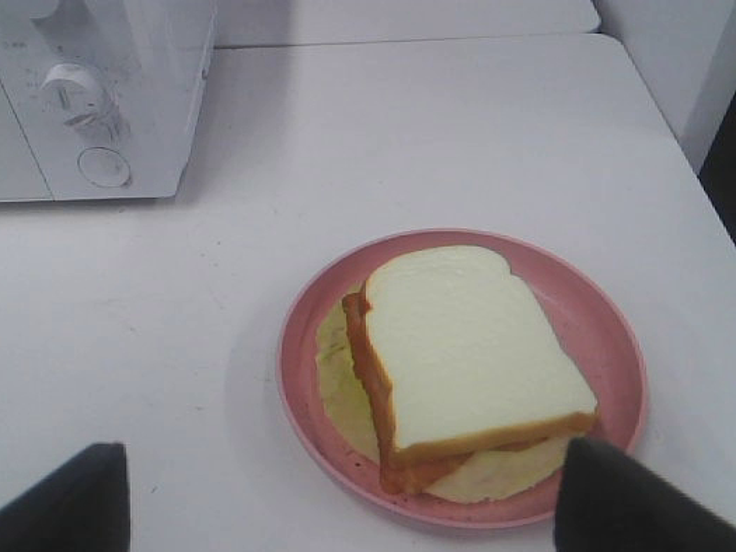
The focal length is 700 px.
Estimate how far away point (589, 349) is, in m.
0.429
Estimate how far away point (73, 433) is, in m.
0.414
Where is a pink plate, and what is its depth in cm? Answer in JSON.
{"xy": [593, 332], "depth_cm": 43.2}
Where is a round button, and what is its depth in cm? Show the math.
Location: (105, 168)
Opposite edges: (79, 167), (129, 167)
Size in pixels = 129 − 79 = 50 px
Actual size ≈ 3.6 cm
Depth = focal length × actual size / size in pixels = 700 × 3.6 / 50 = 50.4 cm
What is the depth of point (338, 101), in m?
0.632
